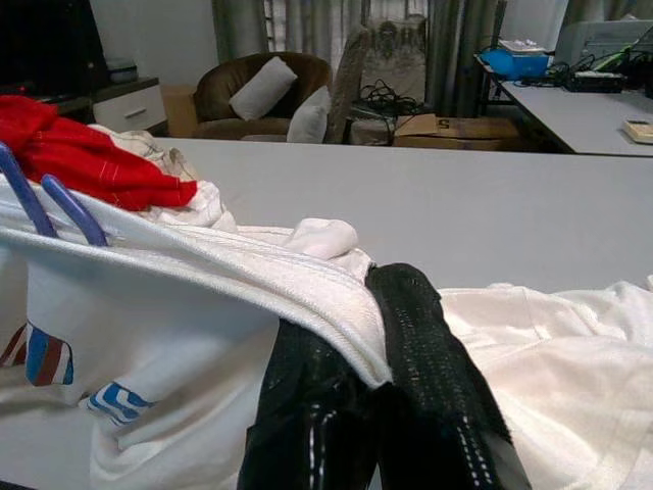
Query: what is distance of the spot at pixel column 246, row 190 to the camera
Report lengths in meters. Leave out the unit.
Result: 0.643
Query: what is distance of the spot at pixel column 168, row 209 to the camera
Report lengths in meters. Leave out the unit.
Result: 0.525
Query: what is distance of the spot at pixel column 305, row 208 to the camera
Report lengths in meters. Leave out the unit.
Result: 0.578
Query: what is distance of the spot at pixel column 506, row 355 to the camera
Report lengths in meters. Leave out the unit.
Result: 0.297
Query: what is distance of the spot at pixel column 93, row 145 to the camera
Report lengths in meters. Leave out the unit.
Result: 0.546
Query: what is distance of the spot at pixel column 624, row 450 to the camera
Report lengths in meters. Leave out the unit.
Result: 0.230
